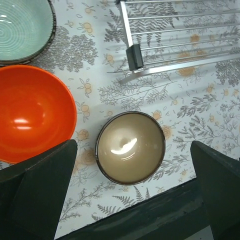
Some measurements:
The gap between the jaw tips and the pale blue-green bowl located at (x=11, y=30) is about 23.4 cm.
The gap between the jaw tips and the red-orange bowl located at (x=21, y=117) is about 19.2 cm.
